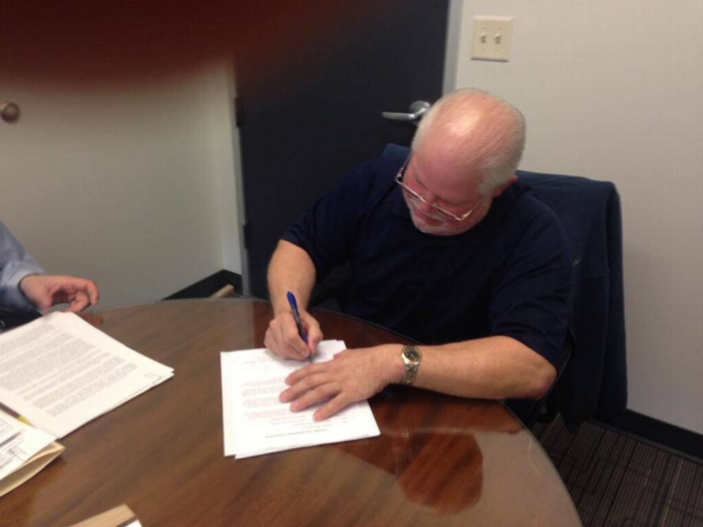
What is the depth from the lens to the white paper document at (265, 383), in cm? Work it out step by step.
Opposite edges: (222, 441), (378, 424)
Physical span across the view ≈ 22.6 cm
Span in pixels = √((378 − 222)² + (441 − 424)²) = 157 px
Focal length ≈ 540 px
Depth = focal length × physical span / span in pixels = 540 × 22.6 / 157 = 77.7 cm
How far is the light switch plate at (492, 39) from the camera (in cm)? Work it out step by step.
Opposite edges: (492, 16), (492, 61)
Physical span across the view ≈ 12.9 cm
Span in pixels = 61 − 16 = 45 px
Depth = focal length × physical span / span in pixels = 540 × 12.9 / 45 = 154.8 cm
